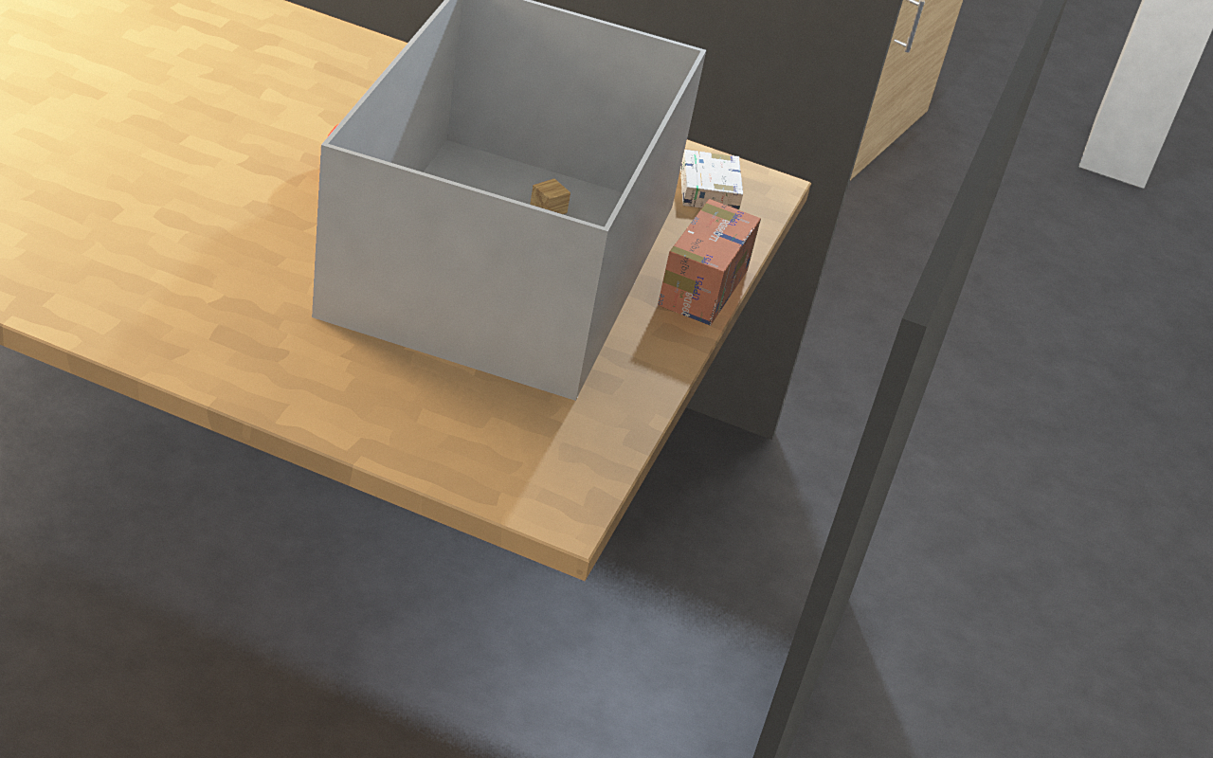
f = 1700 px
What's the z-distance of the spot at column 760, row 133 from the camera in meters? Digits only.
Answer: 2.51
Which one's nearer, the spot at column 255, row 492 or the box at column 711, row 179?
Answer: box at column 711, row 179
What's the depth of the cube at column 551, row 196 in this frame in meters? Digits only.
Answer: 2.00
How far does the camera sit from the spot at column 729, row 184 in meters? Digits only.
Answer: 2.09
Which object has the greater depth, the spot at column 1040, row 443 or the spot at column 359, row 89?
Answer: spot at column 1040, row 443
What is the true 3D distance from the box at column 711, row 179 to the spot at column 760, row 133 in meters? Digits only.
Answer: 0.45
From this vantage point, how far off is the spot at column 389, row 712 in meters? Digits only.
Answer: 2.29
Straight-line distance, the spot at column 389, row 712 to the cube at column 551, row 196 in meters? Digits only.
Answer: 0.76
